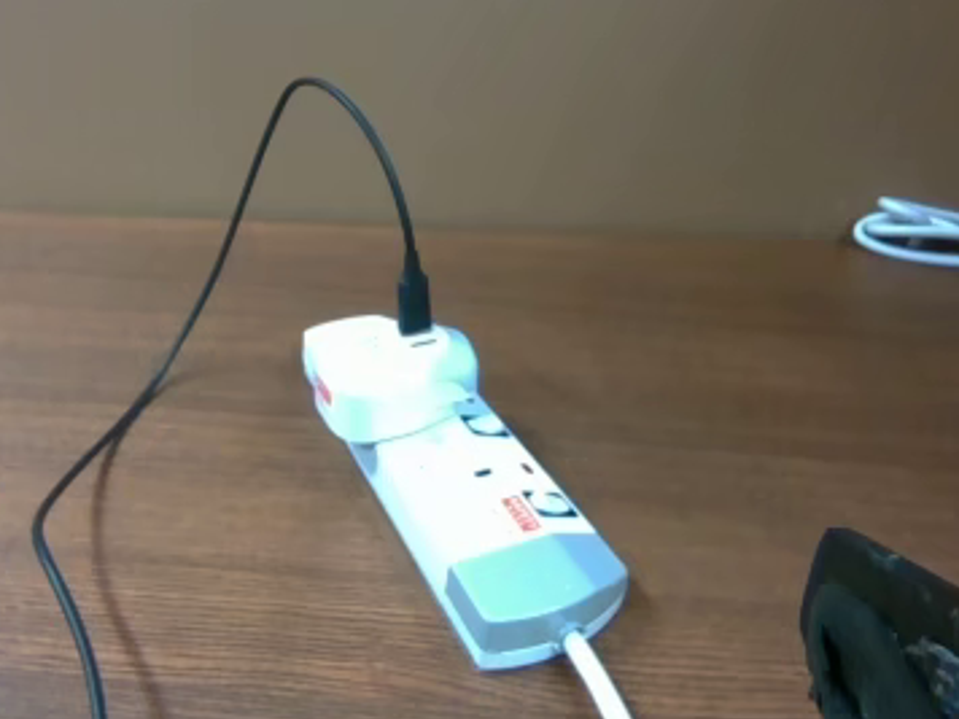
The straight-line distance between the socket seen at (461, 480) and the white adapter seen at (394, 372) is 52 millimetres.
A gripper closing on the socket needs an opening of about 66 millimetres.
